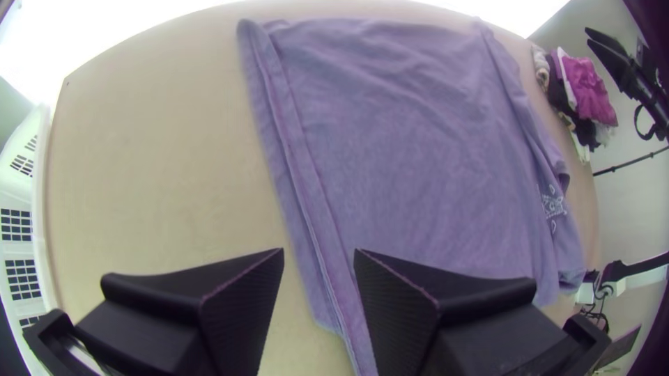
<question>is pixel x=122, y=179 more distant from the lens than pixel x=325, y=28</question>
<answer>No</answer>
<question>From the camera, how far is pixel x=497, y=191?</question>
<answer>~24.7 centimeters</answer>
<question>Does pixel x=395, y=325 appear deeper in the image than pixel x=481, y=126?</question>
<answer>No</answer>
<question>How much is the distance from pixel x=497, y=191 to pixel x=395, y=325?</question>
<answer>~28.1 centimeters</answer>
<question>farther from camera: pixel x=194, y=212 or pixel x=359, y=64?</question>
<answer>Pixel x=359, y=64</answer>
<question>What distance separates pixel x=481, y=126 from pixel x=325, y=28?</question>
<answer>~24.4 centimeters</answer>
